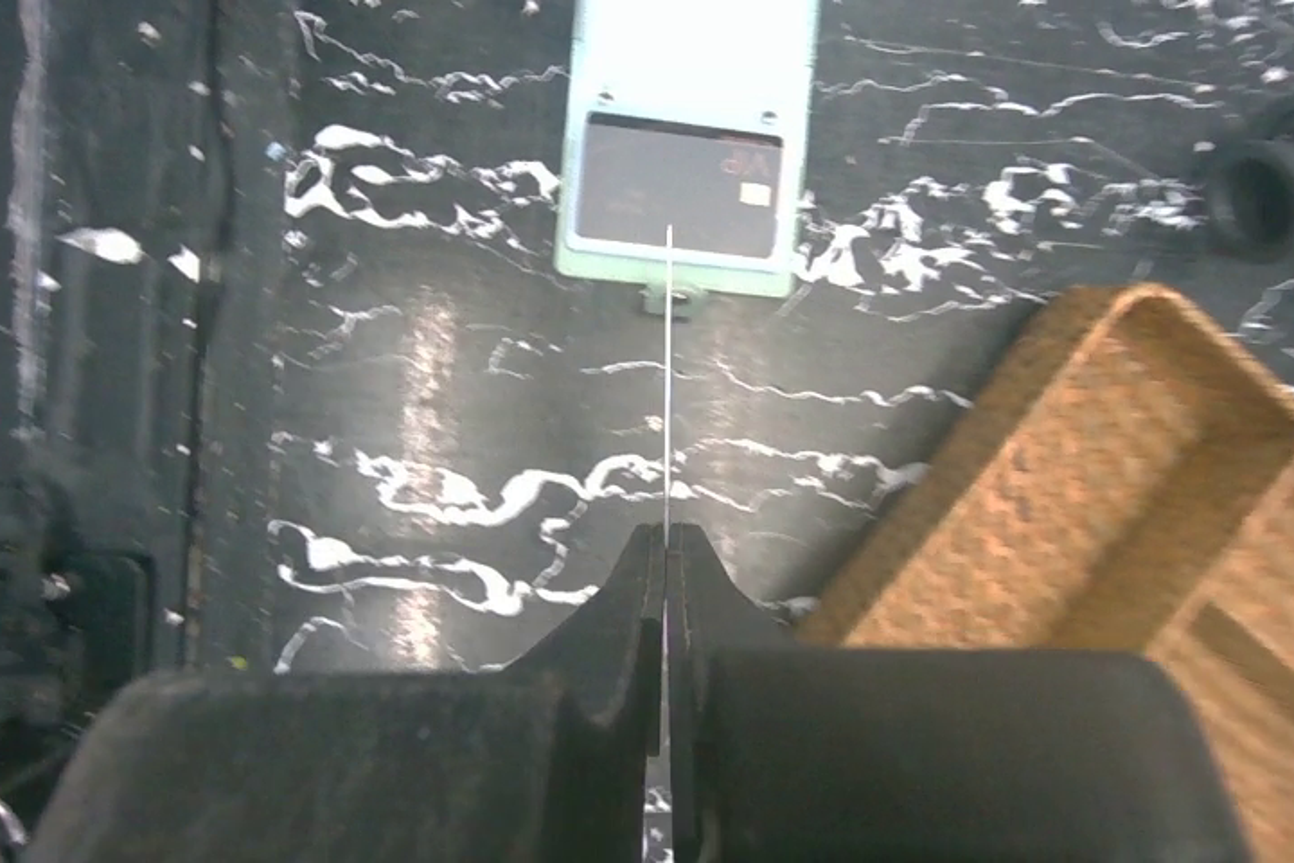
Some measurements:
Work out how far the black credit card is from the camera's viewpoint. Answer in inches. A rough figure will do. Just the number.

13

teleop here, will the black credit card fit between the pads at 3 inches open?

Yes.

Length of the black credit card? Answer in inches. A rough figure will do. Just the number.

3

